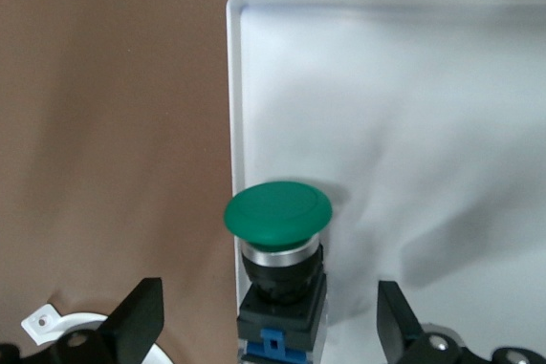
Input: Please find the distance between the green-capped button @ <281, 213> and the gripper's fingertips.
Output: 4.7 cm
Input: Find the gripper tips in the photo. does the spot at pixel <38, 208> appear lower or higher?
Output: higher
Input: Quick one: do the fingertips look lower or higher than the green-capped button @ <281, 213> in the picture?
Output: lower
